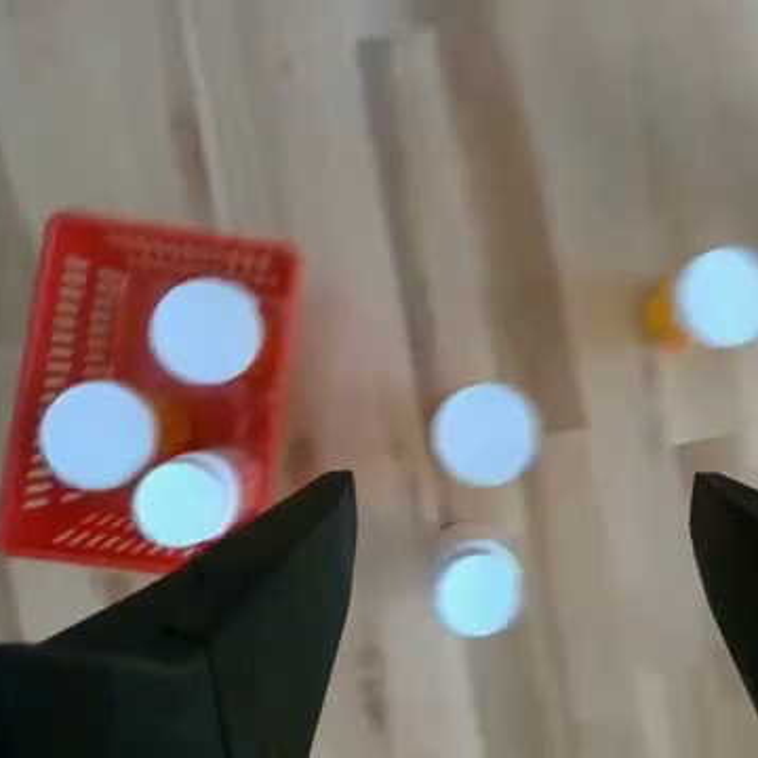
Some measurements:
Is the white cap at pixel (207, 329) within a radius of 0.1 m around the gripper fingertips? no
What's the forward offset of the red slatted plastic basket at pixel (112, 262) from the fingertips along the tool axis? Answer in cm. 23.4 cm
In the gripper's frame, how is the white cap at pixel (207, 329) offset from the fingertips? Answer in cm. left 12.2 cm, down 2.6 cm, forward 18.4 cm
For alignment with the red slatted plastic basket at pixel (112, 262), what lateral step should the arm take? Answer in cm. left 18.5 cm
